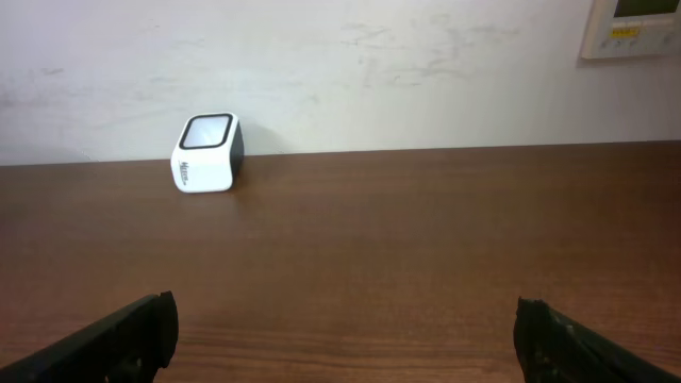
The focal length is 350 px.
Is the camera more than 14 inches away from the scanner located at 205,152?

Yes

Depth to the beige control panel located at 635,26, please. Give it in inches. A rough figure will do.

19

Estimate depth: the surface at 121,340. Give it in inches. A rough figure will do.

3

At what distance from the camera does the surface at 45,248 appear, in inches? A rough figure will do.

17

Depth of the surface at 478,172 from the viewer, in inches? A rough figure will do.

21

